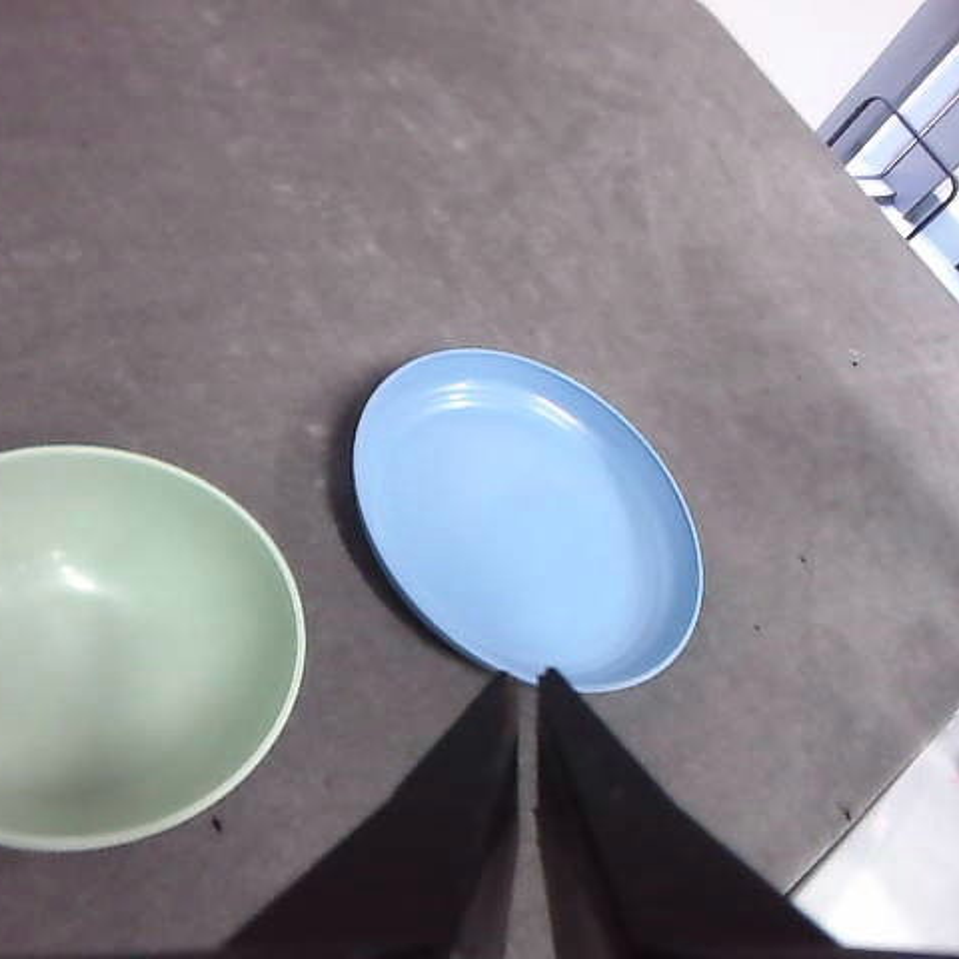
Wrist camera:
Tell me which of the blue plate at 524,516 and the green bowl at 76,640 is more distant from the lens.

blue plate

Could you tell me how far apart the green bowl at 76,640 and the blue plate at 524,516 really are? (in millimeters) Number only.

217

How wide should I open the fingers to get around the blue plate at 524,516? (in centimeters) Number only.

19.7

